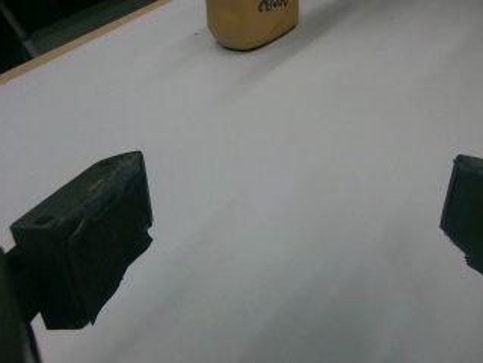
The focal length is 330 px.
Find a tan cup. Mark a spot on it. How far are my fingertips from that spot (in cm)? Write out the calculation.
Where the fingertips would meet: at (302, 187), depth ≈ 11.2 cm
Tan cup: at (248, 23), depth ≈ 26.7 cm
Forward = object depth - fingertip depth = 26.7 - 11.2 = 15.5 cm
Right of the fingertips ≈ -3.0 cm
Down from the fingertips ≈ -13.1 cm
Distance = √(forward² + right² + down²) = √(15.5² + (-3.0)² + (-13.1)²) = 20.5 cm
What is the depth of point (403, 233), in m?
0.144
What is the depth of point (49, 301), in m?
0.067
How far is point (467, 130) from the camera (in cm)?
18.1
